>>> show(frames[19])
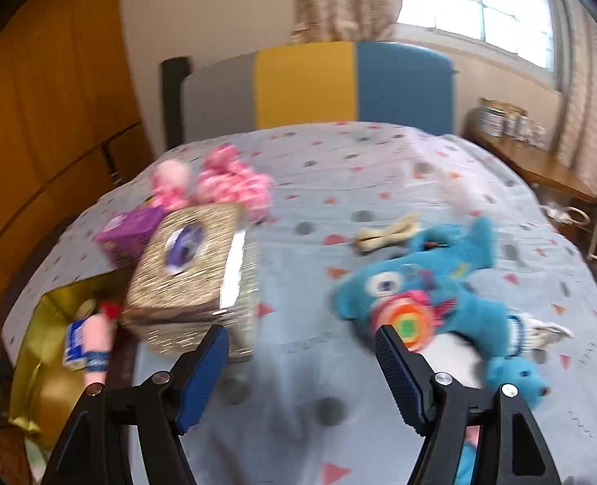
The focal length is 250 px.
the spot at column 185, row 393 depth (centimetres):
6.3
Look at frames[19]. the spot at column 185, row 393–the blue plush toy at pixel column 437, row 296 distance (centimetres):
21.9
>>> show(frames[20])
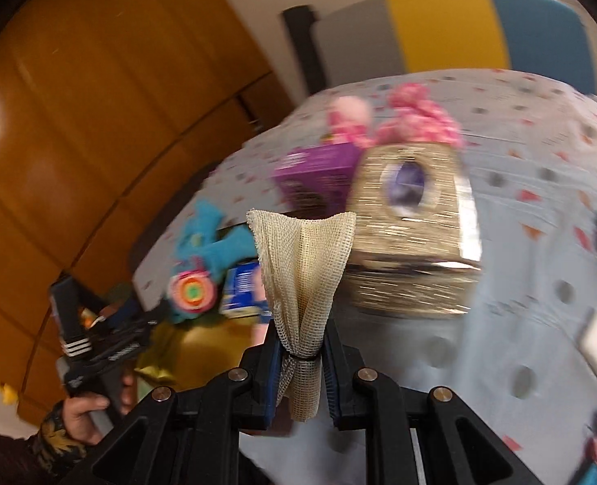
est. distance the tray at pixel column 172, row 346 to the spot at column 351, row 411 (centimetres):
39.8
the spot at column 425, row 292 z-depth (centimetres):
17.5
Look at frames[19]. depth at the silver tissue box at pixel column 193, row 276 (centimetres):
20.5
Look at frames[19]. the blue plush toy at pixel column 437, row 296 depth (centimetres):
20.5
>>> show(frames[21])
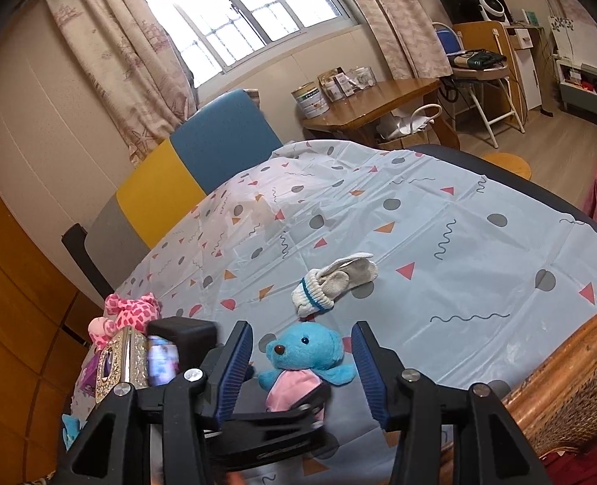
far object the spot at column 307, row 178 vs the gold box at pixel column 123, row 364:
spot at column 307, row 178
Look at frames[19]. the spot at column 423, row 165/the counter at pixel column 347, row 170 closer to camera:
spot at column 423, row 165
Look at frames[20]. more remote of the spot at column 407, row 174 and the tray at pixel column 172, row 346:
tray at pixel column 172, row 346
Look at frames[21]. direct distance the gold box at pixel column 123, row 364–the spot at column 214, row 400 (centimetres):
38.1
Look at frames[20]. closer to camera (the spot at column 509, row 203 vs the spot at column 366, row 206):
spot at column 366, row 206
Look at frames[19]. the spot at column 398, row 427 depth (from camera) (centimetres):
17.4
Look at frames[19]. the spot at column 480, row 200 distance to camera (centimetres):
38.5
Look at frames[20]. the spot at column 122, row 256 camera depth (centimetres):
88.5
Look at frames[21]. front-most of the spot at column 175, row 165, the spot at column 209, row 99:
spot at column 175, row 165
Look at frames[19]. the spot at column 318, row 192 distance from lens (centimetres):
49.7
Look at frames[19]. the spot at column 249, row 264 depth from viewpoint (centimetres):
25.9
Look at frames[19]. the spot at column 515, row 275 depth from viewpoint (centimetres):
28.2
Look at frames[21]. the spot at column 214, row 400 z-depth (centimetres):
6.3
